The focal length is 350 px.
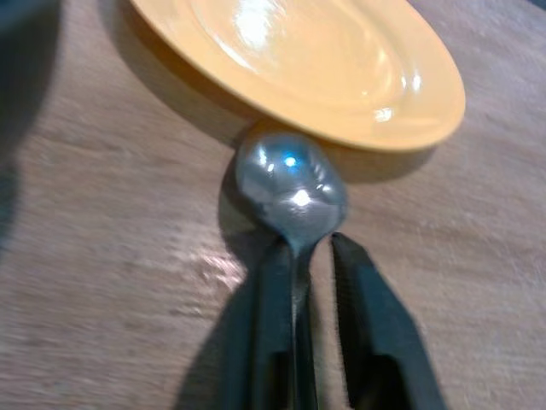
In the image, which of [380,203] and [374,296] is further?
[380,203]

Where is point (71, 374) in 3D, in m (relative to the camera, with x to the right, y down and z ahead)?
(-0.047, 0.040, 0.080)

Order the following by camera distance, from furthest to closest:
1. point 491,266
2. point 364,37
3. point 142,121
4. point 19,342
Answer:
point 364,37, point 491,266, point 142,121, point 19,342

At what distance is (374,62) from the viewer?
21.3 cm

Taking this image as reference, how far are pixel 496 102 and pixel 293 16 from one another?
0.566ft

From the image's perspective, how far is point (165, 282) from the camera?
4.00 inches

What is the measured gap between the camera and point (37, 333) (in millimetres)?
82

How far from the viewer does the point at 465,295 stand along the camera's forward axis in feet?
0.466

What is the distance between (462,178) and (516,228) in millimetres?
37

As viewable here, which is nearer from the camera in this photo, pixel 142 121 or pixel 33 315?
pixel 33 315

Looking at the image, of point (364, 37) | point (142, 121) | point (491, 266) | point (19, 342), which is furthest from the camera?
point (364, 37)

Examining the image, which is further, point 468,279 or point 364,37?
point 364,37

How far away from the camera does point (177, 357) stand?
0.091 meters

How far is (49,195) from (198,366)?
6.4cm

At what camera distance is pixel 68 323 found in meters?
0.085

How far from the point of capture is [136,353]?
0.288 ft

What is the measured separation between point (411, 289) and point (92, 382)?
0.110 m

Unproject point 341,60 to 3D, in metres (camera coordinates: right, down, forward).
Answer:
(0.041, -0.083, 0.203)

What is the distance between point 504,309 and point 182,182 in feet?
0.472

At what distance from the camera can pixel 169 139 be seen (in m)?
0.126

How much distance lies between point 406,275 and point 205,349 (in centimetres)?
8.3

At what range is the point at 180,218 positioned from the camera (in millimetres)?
109

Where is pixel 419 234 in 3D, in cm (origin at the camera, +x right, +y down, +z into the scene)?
(6.4, 1.4, 15.0)
